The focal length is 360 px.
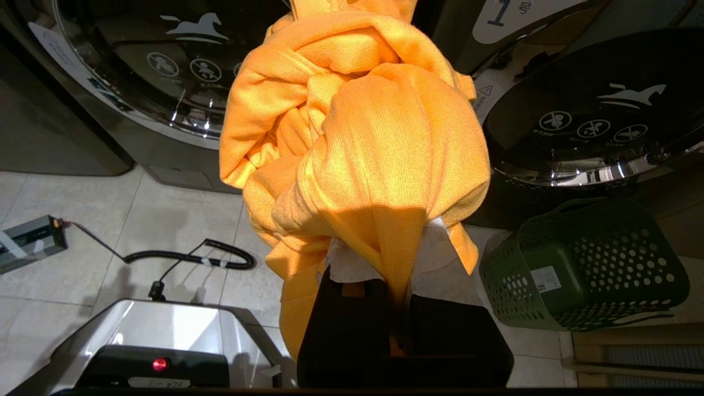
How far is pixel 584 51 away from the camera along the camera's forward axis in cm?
50.4

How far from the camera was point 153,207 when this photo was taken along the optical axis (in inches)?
42.30

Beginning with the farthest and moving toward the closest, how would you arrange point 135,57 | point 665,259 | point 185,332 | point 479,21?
point 665,259 > point 185,332 > point 135,57 > point 479,21

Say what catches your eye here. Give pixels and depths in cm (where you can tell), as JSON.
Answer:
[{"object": "clothes", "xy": [352, 126]}, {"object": "basket", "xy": [583, 269], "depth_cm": 109.8}]

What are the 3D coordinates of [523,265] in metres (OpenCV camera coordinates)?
(0.380, 0.154, 0.808)

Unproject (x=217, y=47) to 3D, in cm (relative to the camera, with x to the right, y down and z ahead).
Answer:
(-22.1, -24.3, 57.9)

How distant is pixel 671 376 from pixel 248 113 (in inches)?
39.32

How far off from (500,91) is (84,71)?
716mm

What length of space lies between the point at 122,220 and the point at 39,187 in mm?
278

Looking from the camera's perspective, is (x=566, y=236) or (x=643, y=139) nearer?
(x=643, y=139)

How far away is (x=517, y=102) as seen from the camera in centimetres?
60.8

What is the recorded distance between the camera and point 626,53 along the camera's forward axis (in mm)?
503

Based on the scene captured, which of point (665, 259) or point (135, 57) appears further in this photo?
point (665, 259)

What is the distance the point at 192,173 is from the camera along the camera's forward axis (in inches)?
38.89

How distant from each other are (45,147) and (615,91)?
127.9 centimetres

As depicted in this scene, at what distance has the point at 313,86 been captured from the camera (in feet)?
0.599

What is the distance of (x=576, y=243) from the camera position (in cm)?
110.0

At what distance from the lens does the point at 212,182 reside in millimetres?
1029
